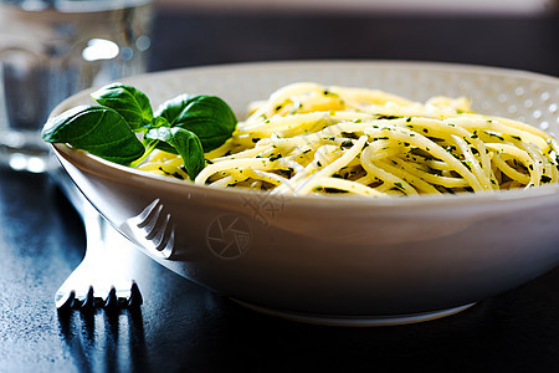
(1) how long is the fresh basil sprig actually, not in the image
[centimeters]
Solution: 7 cm
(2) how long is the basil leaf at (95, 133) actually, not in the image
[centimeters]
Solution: 3 cm
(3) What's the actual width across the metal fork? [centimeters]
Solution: 3 cm
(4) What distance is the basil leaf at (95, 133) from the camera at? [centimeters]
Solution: 39 cm
